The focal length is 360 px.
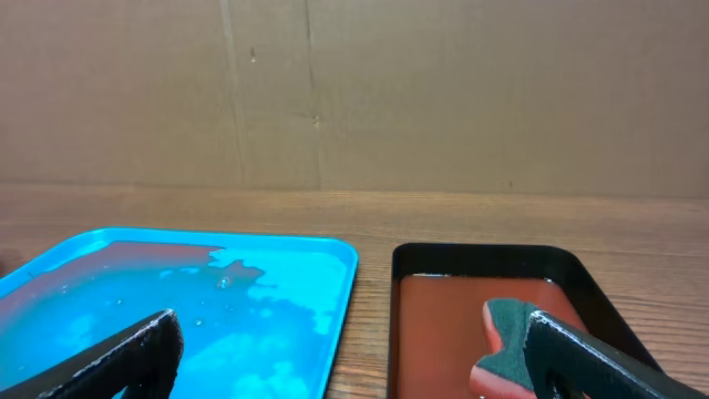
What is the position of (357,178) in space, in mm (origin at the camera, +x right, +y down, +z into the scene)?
(11, -34, 650)

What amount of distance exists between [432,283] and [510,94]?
337mm

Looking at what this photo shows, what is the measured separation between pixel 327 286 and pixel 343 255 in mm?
54

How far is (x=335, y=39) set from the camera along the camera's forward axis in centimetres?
56.7

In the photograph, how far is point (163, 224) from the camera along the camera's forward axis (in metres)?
0.566

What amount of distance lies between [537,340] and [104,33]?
79.5cm

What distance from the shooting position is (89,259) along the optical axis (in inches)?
18.66

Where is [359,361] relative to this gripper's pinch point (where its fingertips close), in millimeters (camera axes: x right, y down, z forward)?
(7, 106, 213)

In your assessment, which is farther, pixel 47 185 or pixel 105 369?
pixel 47 185

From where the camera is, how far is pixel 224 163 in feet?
2.251

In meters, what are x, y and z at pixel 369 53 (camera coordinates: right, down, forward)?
(0.029, -0.227, 0.566)

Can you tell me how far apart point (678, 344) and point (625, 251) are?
15.4cm

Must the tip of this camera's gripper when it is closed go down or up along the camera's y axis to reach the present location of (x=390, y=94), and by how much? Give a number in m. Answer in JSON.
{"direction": "up", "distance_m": 0.202}

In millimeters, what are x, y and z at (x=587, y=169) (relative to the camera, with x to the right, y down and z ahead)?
(380, -46, 573)

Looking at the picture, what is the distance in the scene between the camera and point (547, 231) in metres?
0.490

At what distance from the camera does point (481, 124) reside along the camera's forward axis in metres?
0.576

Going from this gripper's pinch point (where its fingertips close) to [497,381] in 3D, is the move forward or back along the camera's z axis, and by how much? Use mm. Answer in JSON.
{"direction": "forward", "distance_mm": 161}

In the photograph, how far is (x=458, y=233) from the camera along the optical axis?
0.496 metres

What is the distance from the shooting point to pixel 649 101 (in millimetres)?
521

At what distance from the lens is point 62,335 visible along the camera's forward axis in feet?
1.150

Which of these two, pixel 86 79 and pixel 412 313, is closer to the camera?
pixel 412 313

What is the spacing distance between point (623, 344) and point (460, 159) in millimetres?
375

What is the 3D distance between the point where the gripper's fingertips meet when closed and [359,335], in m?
0.258

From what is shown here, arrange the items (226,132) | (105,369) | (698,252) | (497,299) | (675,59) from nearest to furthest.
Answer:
(105,369) < (497,299) < (698,252) < (675,59) < (226,132)

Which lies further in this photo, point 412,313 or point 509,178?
point 509,178

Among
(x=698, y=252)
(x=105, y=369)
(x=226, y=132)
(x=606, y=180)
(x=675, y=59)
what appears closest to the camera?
(x=105, y=369)

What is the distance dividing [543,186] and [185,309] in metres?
0.558
